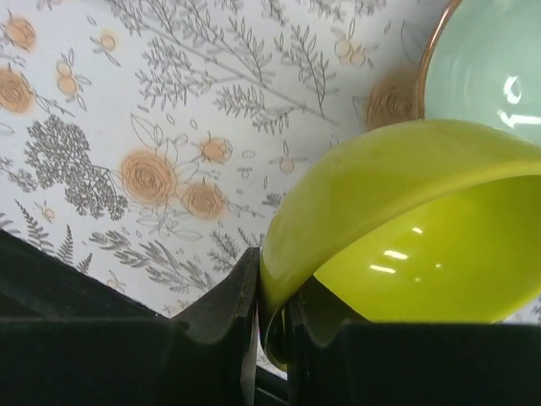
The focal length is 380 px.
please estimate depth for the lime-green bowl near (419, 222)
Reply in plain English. Measured from the camera, the lime-green bowl near (419, 222) is 15.9cm away.
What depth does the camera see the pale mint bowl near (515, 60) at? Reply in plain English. The pale mint bowl near (515, 60) is at a depth of 18.5cm.
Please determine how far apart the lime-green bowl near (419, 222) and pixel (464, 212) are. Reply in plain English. The actual distance between the lime-green bowl near (419, 222) and pixel (464, 212) is close to 1.8cm.
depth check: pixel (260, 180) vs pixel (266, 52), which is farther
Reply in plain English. Depth comparison of pixel (260, 180) and pixel (266, 52): the farther is pixel (260, 180).
